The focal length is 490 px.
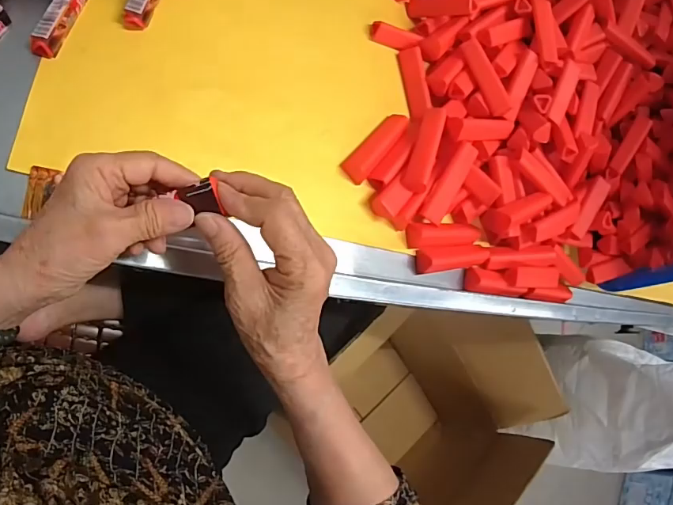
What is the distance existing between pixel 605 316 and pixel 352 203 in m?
0.406

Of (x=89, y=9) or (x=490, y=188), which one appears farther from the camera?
(x=490, y=188)

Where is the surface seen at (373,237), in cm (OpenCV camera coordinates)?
(3.4, -1.4, 44.9)

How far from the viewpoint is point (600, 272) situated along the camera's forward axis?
21.08 inches

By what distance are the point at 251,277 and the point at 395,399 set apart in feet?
3.061

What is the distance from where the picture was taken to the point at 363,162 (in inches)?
17.54

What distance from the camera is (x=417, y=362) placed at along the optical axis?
1.109 metres

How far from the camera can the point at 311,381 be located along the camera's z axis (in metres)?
0.305

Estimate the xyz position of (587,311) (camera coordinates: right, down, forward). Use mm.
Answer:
(327, 80, 570)

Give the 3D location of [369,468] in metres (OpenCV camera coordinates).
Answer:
(0.028, 0.155, 0.328)

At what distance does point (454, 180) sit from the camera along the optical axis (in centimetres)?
45.9

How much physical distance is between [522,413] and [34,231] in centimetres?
99.2

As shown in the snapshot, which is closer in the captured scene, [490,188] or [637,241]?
[490,188]

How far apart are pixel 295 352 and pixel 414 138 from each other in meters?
0.258

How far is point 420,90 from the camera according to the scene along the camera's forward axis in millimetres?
473

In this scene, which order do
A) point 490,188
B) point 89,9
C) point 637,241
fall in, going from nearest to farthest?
point 89,9
point 490,188
point 637,241

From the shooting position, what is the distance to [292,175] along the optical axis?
414mm

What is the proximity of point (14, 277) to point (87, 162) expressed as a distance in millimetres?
77

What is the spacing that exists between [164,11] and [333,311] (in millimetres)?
406

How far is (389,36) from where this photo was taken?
46.1cm

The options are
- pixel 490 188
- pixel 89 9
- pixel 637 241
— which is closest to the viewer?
pixel 89 9

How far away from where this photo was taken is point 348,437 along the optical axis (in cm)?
32.1
